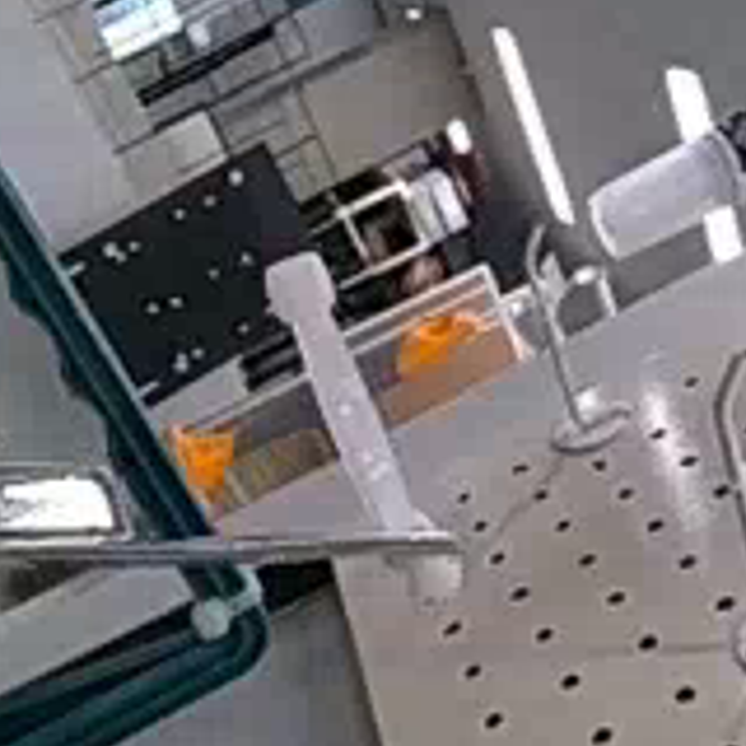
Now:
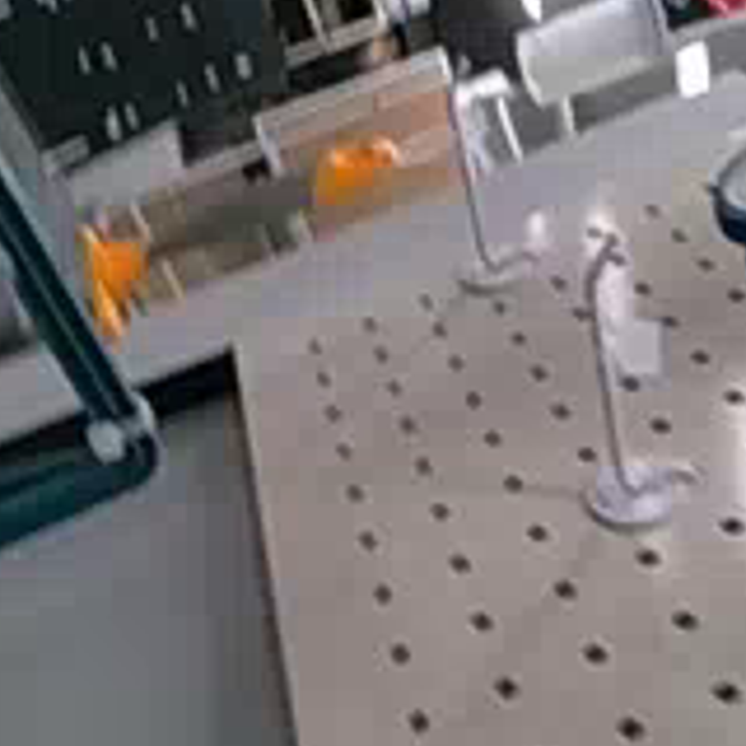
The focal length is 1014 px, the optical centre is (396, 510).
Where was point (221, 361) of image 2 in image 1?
[313, 560]
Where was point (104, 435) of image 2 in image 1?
[209, 613]
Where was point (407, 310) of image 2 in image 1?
[502, 478]
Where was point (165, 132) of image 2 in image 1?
[229, 365]
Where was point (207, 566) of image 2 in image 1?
out of view
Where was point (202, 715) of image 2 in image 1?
out of view
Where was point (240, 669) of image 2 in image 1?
out of view
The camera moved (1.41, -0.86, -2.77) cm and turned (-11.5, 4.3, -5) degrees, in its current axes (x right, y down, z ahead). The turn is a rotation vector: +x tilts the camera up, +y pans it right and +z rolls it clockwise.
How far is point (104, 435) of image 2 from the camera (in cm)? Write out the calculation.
In image 1: (209, 613)
Lens distortion: small
Without the rotation = (209, 613) rotated by (11.5, -4.3, 5) degrees = (129, 389)
Shift in y = 389 - 435 = -46 px
Pixels from centre = 389 - 510 = -121 px
Depth = (focal length * move down - pixels from centre * move ahead) / shift = (1014 * (-0.86) - (-121) * (-2.77)) / (-46) = (-872.04 - 335.17) / (-46) = -1207.21 / (-46) = 26.2 cm
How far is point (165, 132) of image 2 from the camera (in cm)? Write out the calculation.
In image 1: (229, 365)
Lens distortion: small
Without the rotation = (229, 365) rotated by (11.5, -4.3, 5) degrees = (162, 125)
Shift in y = 125 - 132 = -7 px, too small to triangulate
Estimated depth ≈ 437.7 cm
